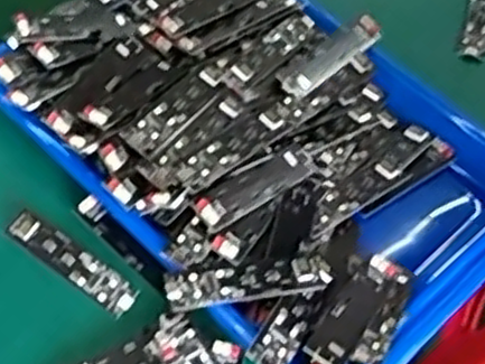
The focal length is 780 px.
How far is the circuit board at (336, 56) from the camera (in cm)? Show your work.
Edges: (284, 91), (376, 21)
Real size ~ 8.1 cm
Size in the image = sqrt((376 - 284)**2 + (91 - 21)**2) = 116 px
Distance = focal length * real size / size in the image = 780 * 8.1 / 116 = 54.5 cm
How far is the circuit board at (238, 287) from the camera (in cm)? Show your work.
Edges: (165, 293), (329, 268)
Real size ~ 9.6 cm
Size in the image = sqrt((329 - 165)**2 + (293 - 268)**2) = 166 px
Distance = focal length * real size / size in the image = 780 * 9.6 / 166 = 45.1 cm
